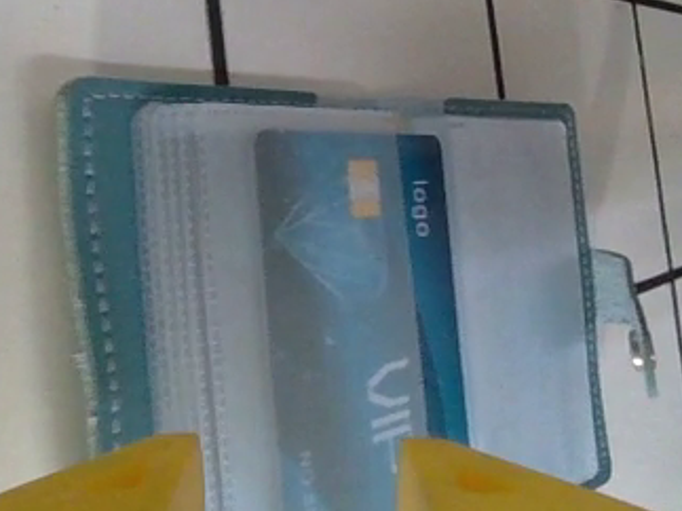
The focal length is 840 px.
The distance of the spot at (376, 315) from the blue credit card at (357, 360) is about 0.010 m.
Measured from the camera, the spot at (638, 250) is 0.283 m away.
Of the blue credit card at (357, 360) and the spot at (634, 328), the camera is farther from the spot at (634, 328).
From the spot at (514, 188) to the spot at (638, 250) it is 0.091 m.
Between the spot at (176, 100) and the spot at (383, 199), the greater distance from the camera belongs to the spot at (383, 199).
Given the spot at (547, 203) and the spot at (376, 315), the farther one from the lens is the spot at (547, 203).
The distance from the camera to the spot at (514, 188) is 0.213 m.
